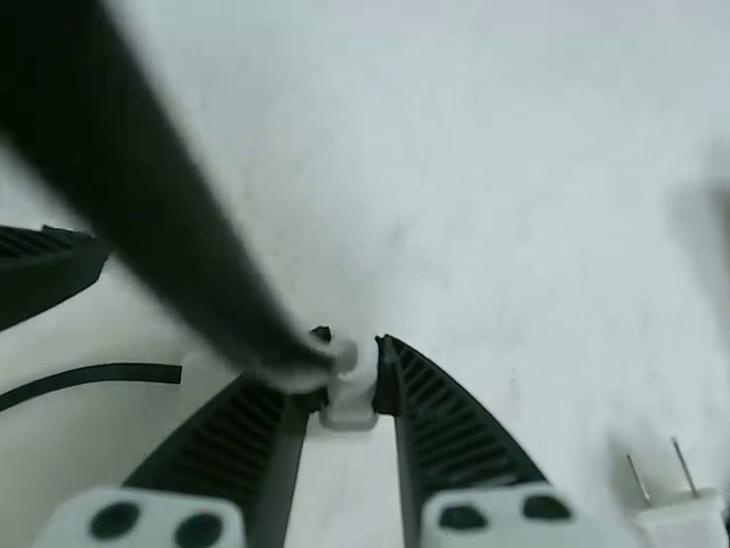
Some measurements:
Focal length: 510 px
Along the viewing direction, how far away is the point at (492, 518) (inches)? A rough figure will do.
approx. 3 inches
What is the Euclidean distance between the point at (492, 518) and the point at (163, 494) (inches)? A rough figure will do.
approx. 2 inches
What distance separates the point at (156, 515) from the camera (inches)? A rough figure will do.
approx. 3 inches
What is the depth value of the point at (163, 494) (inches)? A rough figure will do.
approx. 3 inches
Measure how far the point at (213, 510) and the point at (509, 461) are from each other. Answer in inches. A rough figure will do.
approx. 2 inches
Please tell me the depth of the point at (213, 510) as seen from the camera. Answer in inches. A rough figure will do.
approx. 3 inches
